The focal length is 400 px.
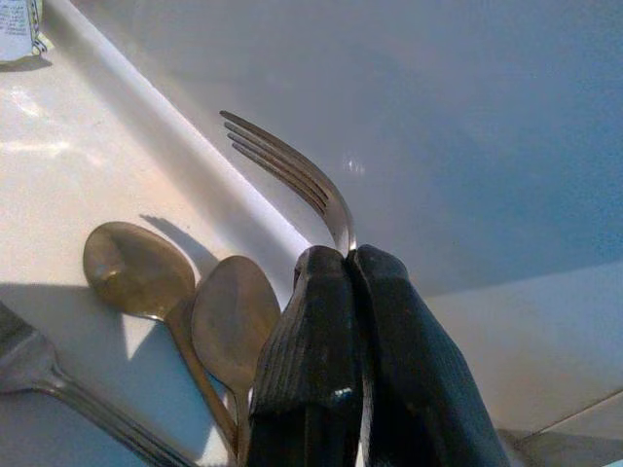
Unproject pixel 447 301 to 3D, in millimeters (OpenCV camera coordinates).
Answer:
(51, 26, 153)

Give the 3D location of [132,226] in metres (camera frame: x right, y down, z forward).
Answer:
(-0.094, -0.004, 0.201)

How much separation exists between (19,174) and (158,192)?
0.066 metres

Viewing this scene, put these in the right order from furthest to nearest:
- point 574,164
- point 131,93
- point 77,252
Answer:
point 131,93 → point 77,252 → point 574,164

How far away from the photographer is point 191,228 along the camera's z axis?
8.36 inches

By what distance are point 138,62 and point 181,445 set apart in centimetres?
21.3

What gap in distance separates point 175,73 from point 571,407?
24.0 centimetres

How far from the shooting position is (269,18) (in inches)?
6.64

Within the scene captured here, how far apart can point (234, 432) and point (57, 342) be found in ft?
0.246

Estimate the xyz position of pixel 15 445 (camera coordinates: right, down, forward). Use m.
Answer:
(-0.095, 0.066, 0.123)

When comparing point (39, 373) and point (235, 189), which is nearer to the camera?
point (39, 373)

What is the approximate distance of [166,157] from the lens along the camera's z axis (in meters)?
0.230

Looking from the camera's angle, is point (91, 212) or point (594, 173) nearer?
point (594, 173)

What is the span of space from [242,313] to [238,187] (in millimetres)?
66

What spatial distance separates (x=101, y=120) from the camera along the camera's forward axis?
0.813ft

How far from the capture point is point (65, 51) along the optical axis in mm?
266

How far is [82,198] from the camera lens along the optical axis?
0.660ft

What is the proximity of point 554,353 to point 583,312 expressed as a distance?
0.061 feet

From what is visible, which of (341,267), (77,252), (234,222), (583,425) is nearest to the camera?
(341,267)

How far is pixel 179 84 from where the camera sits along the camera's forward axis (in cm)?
21.9

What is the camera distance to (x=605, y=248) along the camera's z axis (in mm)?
115

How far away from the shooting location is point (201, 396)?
157mm

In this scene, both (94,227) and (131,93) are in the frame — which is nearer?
(94,227)
